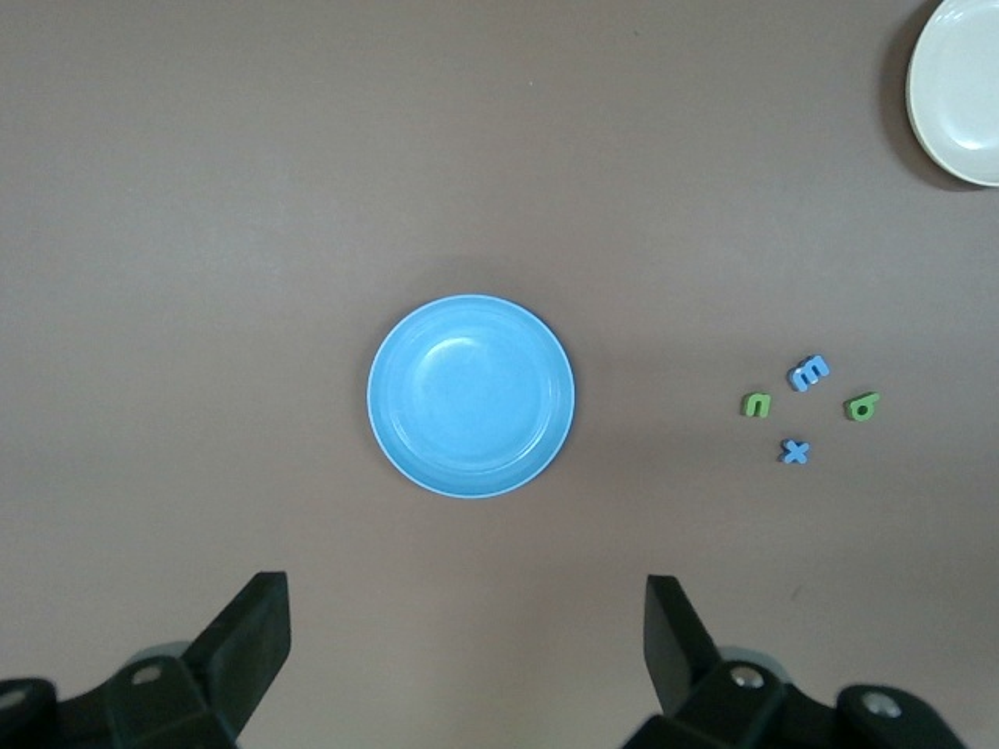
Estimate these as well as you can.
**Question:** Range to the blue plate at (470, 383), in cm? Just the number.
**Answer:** 60.3

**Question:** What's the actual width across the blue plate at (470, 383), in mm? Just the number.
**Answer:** 199

